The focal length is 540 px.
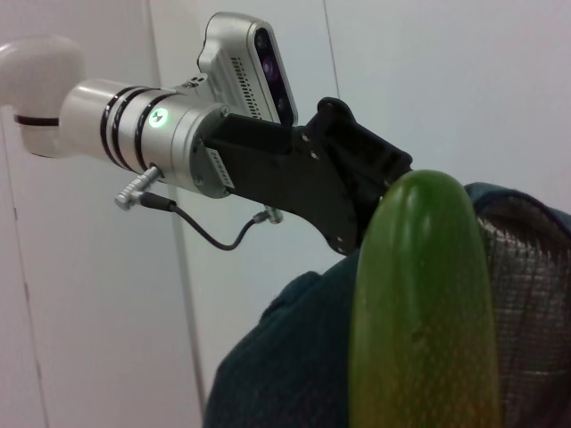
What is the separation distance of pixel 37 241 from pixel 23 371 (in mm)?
273

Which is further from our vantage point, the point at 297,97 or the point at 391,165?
the point at 297,97

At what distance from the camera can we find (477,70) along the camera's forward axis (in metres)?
0.459

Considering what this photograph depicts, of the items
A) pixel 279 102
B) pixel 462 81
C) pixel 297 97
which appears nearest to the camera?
pixel 279 102

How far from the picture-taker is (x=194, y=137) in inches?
11.72

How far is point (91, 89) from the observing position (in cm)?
34.4

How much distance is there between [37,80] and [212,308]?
0.782 meters

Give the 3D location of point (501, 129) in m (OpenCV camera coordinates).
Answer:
(0.173, -0.071, 0.446)

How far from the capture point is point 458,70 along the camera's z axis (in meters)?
0.477

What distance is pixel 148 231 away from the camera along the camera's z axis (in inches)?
47.62

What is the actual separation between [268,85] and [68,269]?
37.23 inches

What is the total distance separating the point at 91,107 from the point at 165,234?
2.970ft

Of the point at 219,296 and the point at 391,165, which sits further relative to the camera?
the point at 219,296

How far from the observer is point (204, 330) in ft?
3.771

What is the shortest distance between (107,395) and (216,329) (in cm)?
30.7

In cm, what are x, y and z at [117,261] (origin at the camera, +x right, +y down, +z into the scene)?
(-38.0, 10.0, 118.6)

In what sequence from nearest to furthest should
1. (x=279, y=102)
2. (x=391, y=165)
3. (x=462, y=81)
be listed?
(x=391, y=165)
(x=279, y=102)
(x=462, y=81)

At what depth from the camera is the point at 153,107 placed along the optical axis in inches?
12.32

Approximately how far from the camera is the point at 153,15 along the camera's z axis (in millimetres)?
1160

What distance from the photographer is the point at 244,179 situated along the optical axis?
0.310 metres

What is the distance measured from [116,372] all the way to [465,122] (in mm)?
978

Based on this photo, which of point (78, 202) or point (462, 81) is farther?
point (78, 202)

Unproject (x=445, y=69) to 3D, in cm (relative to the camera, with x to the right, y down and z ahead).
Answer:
(13.9, -13.2, 48.9)
